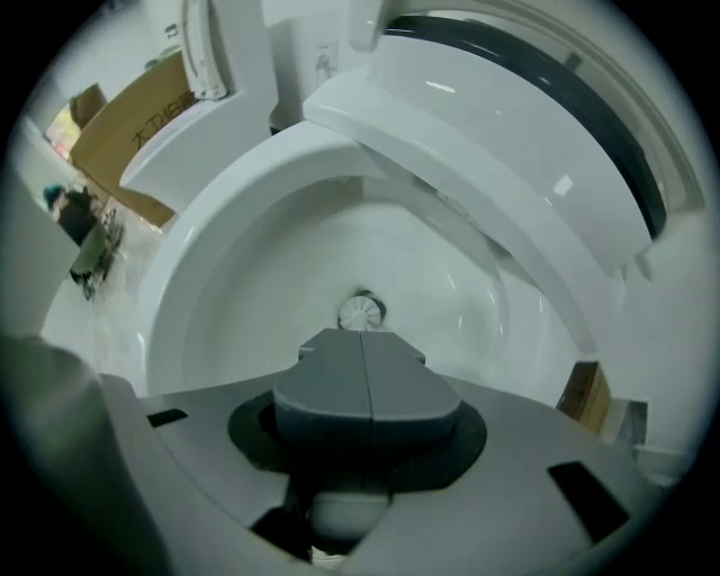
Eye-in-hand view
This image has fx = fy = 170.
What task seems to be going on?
Possibly cleaning a bathroom fixture
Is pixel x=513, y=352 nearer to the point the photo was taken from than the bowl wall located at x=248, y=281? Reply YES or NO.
YES.
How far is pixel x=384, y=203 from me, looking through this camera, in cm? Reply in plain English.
Its depth is about 23.6 centimeters.
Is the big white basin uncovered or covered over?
It is uncovered, so its inside can be seen.
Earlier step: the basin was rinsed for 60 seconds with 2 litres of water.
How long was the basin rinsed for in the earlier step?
60 seconds
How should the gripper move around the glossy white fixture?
Move slowly and press only lightly, so its hard, shiny surface doesn't get scratched or chipped.
